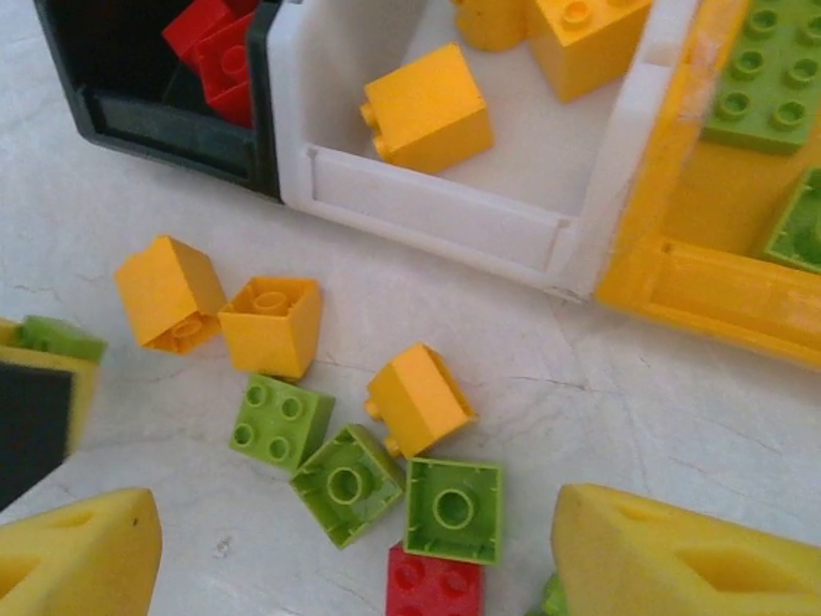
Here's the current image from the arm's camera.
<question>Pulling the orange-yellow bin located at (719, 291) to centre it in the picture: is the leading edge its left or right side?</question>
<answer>Left.</answer>
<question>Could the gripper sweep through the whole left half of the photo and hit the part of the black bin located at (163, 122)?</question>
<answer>Yes.</answer>
